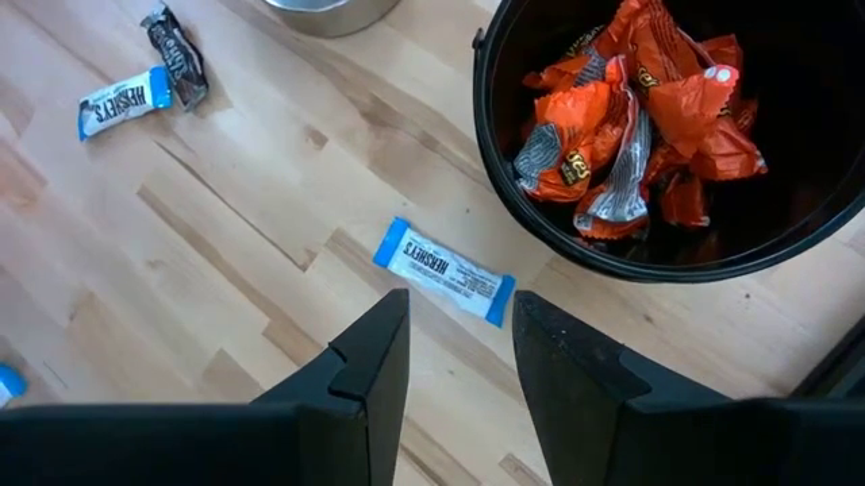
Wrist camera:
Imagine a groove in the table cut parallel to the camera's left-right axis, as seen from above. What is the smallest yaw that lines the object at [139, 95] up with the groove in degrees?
roughly 15 deg
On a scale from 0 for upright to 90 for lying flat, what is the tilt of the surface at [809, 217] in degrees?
roughly 4 deg
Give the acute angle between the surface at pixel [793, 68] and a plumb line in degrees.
roughly 10 deg
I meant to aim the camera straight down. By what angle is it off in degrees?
roughly 12 deg
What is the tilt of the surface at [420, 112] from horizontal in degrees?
roughly 0 deg
